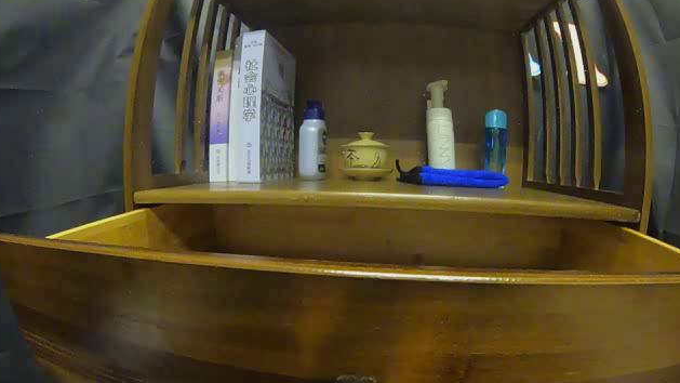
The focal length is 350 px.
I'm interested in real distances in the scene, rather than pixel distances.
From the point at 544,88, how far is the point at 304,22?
1.547 feet

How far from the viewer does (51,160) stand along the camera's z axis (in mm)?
706

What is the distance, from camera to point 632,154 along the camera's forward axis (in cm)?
26.9

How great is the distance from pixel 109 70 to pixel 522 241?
45.55 inches

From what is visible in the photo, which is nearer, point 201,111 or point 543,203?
point 543,203

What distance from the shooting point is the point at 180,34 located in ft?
3.164

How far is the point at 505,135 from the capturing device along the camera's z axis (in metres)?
0.529

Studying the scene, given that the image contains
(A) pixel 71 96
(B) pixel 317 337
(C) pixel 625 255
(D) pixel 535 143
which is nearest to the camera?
(B) pixel 317 337

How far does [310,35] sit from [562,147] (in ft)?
1.717

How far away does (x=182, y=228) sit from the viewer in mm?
393

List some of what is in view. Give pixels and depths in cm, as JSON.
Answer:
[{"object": "blue cap", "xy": [315, 110], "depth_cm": 53.9}, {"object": "countertop stand upright books", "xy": [256, 113], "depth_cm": 45.7}, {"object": "pump bottle", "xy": [439, 127], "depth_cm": 55.5}, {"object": "small lidded pot", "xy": [365, 156], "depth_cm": 53.5}, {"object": "blue cloth", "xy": [456, 176], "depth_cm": 47.8}, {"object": "thin blue bottle", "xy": [495, 140], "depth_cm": 53.0}]

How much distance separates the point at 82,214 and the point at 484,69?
40.39 inches

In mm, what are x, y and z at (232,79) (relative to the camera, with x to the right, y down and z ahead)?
(-153, -193, 481)

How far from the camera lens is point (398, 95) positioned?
0.648m

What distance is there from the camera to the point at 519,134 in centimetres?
61.6

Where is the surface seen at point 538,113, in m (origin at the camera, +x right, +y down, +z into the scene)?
(0.353, -0.178, 0.558)

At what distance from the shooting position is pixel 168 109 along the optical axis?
36.49 inches

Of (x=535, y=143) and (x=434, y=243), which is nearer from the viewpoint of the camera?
(x=434, y=243)
